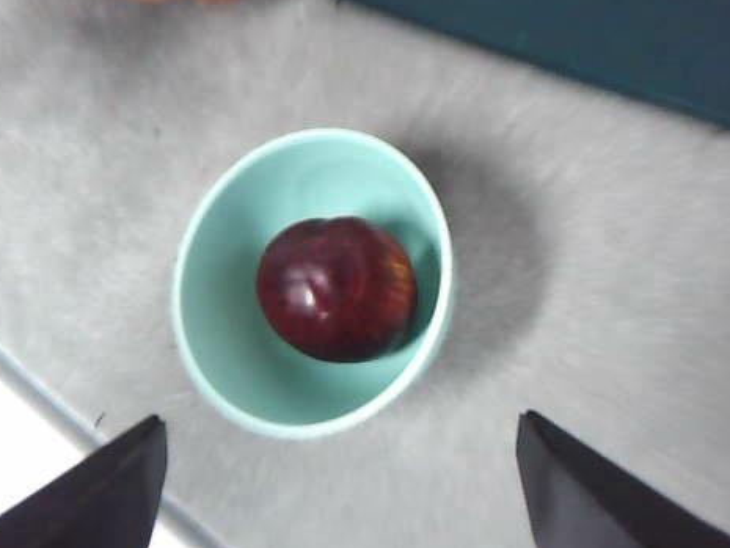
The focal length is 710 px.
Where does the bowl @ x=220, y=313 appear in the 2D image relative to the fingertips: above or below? Above.
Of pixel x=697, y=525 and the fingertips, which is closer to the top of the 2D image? The fingertips.
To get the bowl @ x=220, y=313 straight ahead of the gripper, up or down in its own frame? Down.
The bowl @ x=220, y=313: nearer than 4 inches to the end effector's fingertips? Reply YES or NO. NO.
